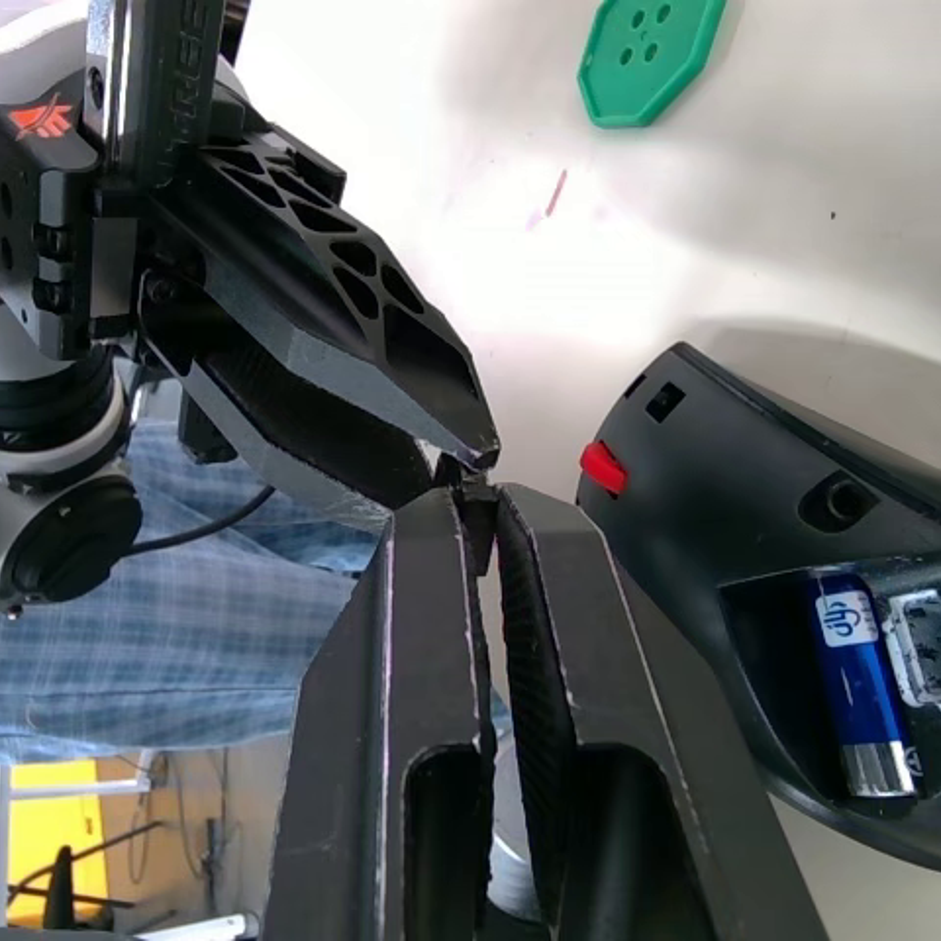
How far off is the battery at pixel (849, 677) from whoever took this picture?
122 millimeters
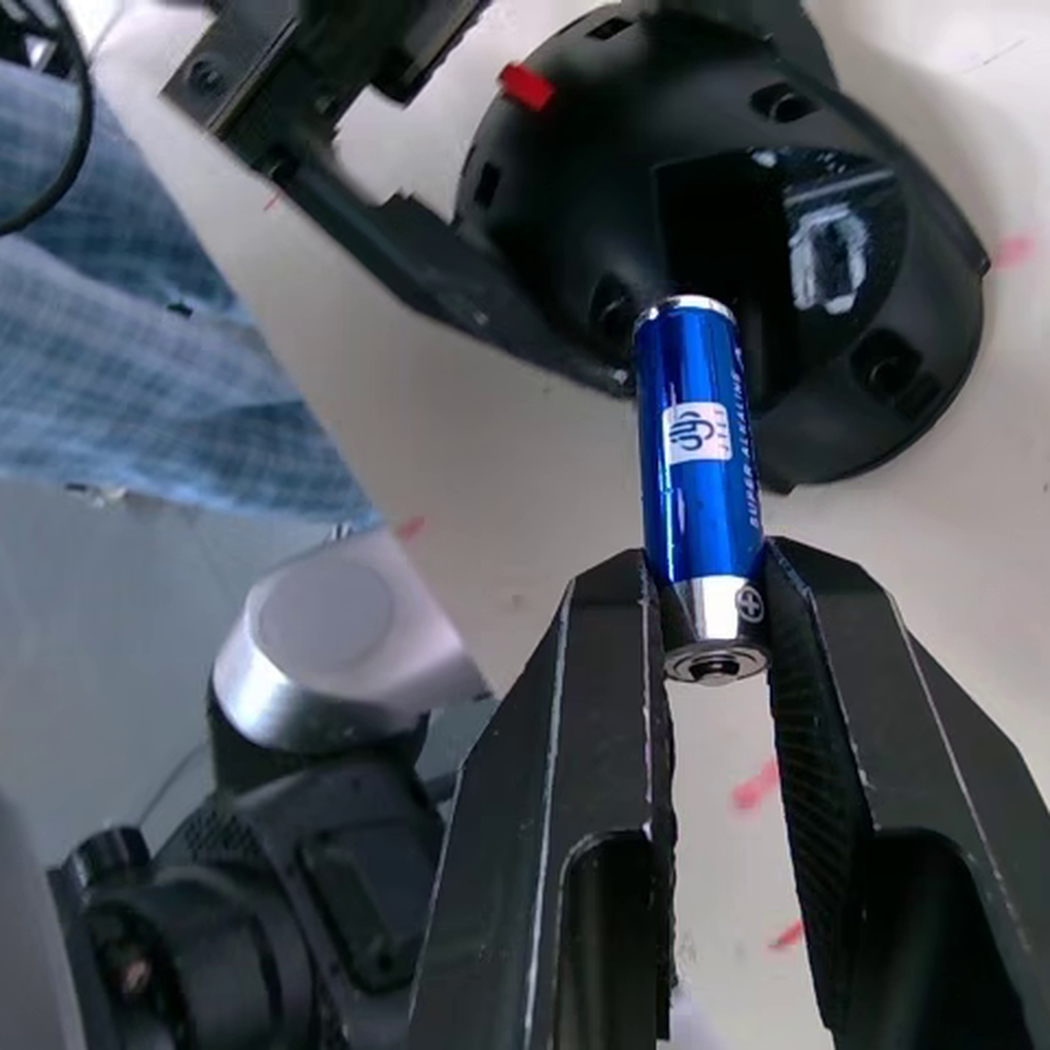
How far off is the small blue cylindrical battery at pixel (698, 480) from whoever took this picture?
102 millimeters
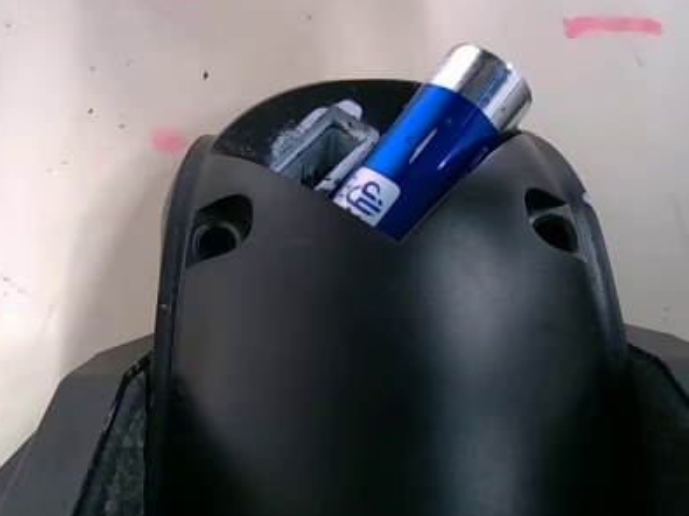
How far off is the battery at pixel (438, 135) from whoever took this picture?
90 millimeters
